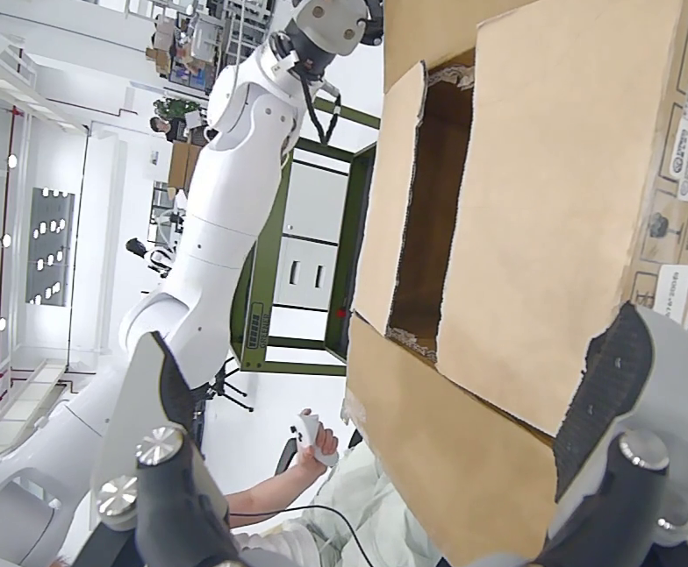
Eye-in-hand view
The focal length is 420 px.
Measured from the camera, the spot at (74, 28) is 5.7 m away.
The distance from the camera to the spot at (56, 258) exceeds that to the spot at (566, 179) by 6.6 m.
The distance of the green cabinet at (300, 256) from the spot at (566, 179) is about 1.9 m.
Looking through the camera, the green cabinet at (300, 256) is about 2.1 m away.
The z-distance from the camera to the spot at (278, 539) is 0.9 m.
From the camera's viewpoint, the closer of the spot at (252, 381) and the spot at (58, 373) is the spot at (252, 381).
